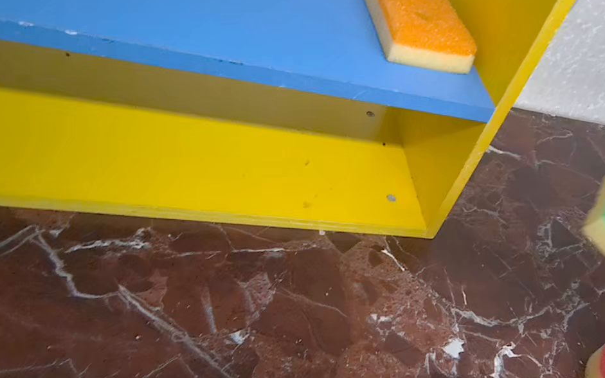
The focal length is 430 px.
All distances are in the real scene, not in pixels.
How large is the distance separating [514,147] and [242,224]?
0.385m

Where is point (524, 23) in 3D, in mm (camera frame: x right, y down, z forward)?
(153, -105, 289)

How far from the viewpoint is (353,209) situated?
0.406 meters

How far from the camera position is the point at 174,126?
0.436 m

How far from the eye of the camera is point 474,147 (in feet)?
1.109

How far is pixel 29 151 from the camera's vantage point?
0.387 meters

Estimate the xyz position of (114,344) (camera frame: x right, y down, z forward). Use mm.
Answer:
(-122, 98, 299)

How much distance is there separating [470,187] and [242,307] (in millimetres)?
295

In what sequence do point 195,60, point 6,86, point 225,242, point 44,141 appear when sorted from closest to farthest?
1. point 195,60
2. point 225,242
3. point 44,141
4. point 6,86

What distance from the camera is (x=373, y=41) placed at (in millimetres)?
340

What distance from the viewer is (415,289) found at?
0.369 meters

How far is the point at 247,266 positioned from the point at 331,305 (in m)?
0.074

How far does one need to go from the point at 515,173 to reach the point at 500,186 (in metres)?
0.043

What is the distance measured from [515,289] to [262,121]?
29.9 cm

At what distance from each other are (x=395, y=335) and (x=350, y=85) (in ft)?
0.603

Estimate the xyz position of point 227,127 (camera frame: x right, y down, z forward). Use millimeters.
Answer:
(-70, -54, 450)

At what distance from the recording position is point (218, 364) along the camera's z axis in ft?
0.980

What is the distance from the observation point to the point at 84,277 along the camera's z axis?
329mm

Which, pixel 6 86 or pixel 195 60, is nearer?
pixel 195 60

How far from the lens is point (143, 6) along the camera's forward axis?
0.305 m

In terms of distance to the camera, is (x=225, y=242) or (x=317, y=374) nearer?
(x=317, y=374)

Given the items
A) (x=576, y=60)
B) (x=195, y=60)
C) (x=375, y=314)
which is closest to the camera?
(x=195, y=60)

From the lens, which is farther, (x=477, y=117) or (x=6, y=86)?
(x=6, y=86)
